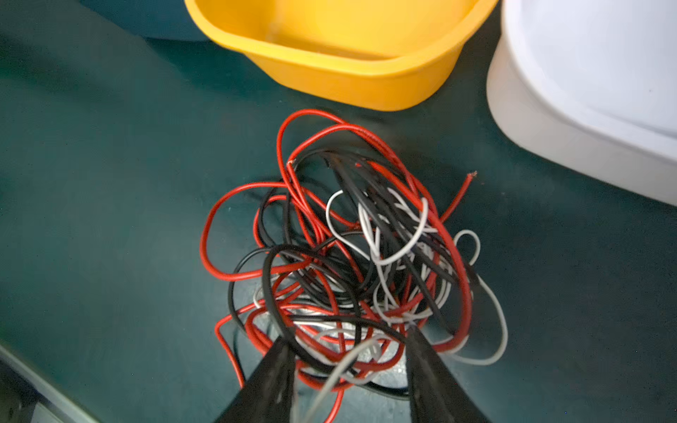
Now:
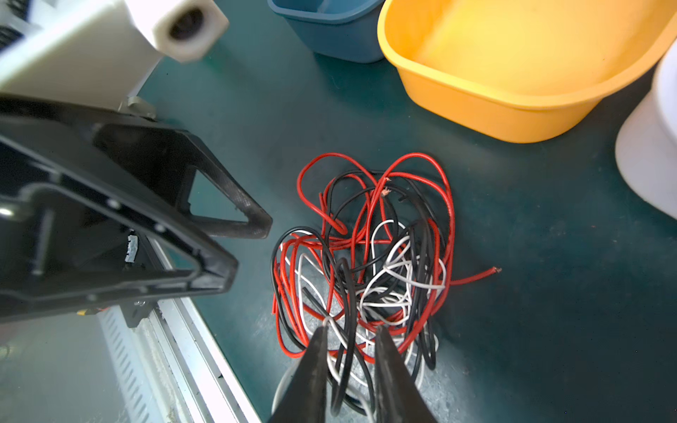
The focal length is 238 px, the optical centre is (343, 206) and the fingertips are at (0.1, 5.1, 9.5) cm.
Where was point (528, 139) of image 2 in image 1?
[407, 104]
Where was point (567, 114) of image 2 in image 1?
[437, 69]
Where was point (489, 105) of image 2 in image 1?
[359, 81]
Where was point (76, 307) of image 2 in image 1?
out of view
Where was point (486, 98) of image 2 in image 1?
[353, 75]
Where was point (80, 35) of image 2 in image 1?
out of view
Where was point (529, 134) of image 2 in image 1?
[407, 99]
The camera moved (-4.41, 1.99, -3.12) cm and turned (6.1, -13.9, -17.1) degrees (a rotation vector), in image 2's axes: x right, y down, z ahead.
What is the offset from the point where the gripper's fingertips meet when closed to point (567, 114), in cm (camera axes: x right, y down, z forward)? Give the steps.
Match in image 1: (437, 69)
Lens distortion: small, but non-square pixels can throw off triangulation
Depth by eye ≈ 14.2 cm
Right of the camera ≈ 13.4 cm
Down from the camera ≈ -5.1 cm
Offset = (right, down, depth) - fingertips = (13.4, -5.1, 14.2) - (0.1, 5.1, 9.5) = (13.3, -10.2, 4.7) cm
Between the fingers? no
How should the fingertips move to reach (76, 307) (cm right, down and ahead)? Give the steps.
Match in image 1: out of view, so can't triangulate
Depth by eye ≈ 8.3 cm
Right of the camera ≈ -9.4 cm
Down from the camera ≈ 3.3 cm
Offset = (right, down, depth) - fingertips = (-9.4, 3.3, 8.3) - (0.1, 5.1, 9.5) = (-9.5, -1.8, -1.2) cm
Between the fingers? no
